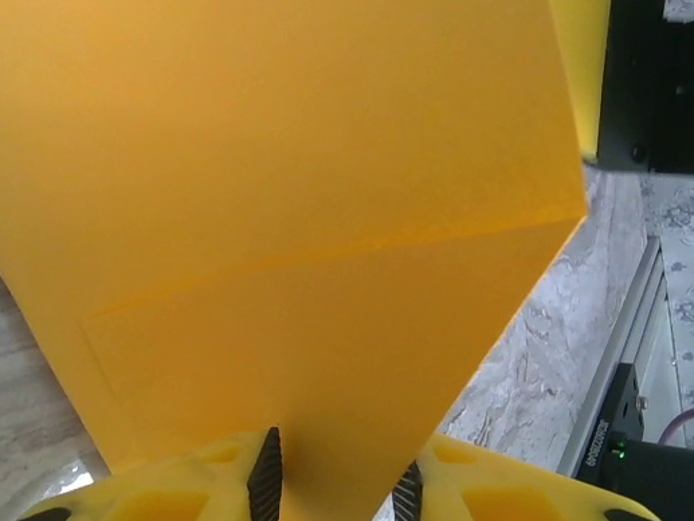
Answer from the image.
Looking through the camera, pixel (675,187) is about 545 mm away.
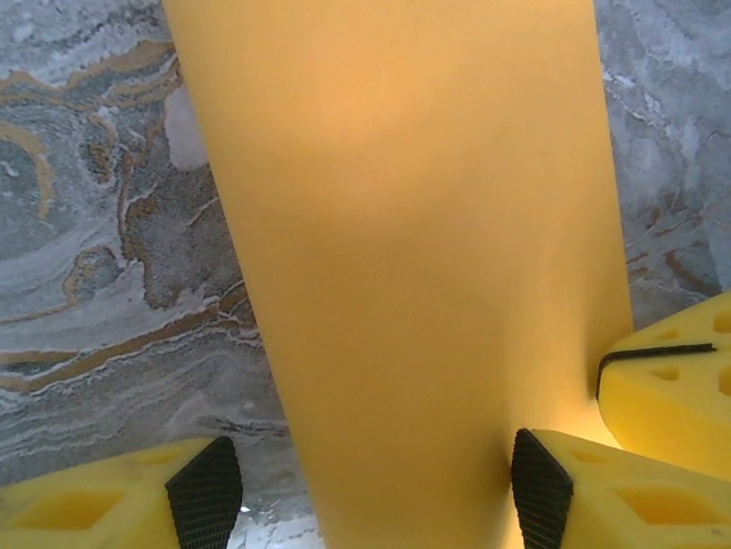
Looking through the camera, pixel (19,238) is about 76 mm away.
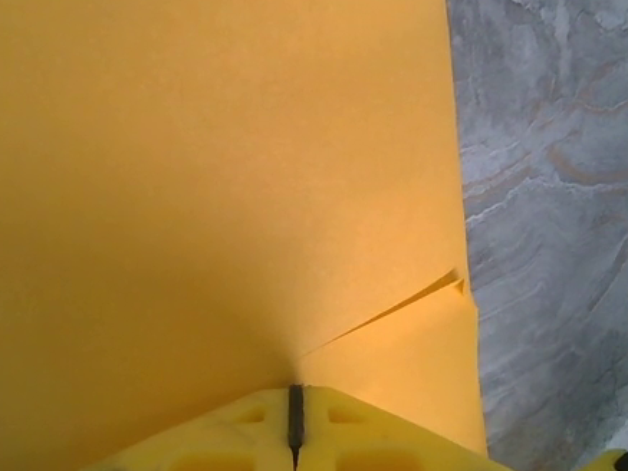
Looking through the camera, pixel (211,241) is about 80 mm away.
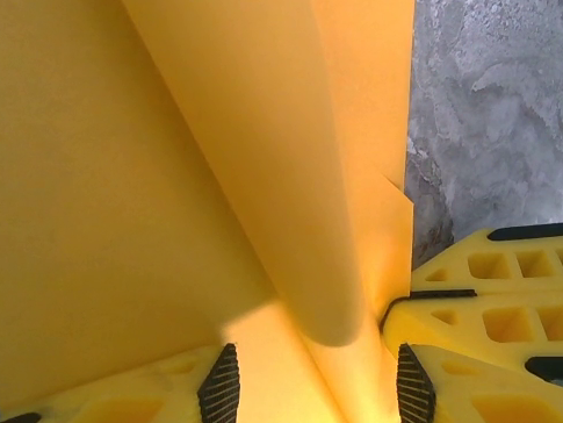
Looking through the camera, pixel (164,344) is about 85 mm away.
